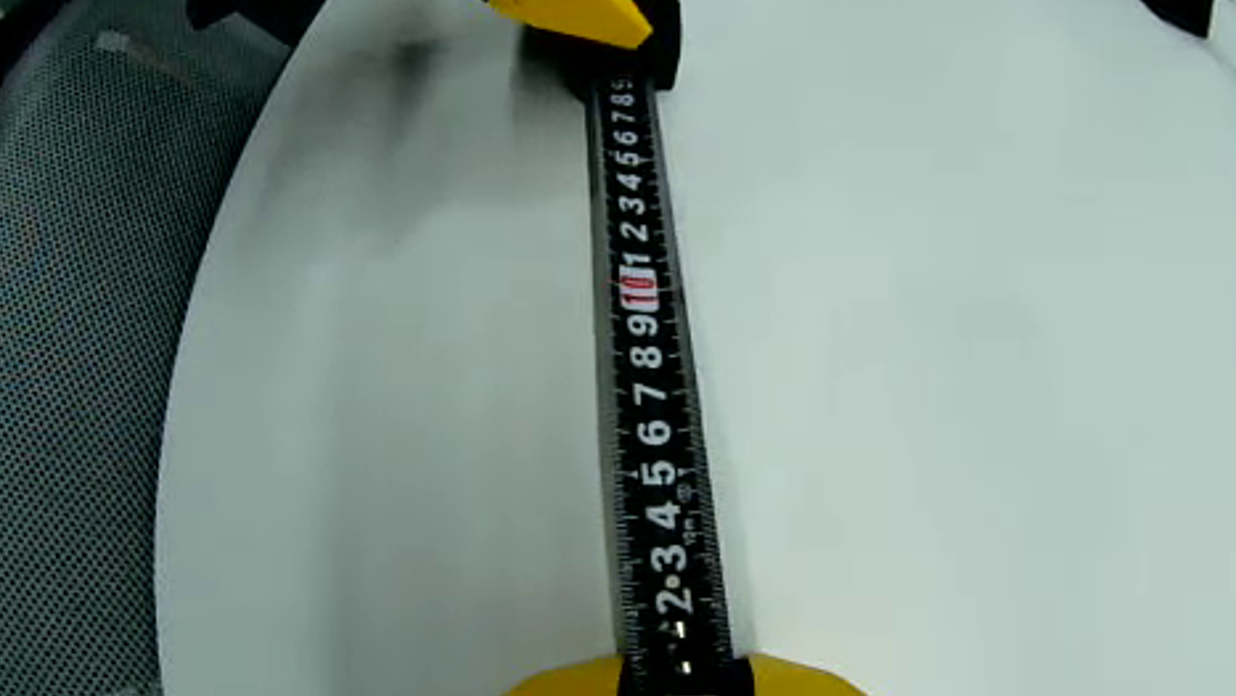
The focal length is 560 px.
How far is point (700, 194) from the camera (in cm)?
17.2
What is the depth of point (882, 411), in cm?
14.4
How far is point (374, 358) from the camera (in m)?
0.158
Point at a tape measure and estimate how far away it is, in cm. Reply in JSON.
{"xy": [665, 551], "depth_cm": 11.4}
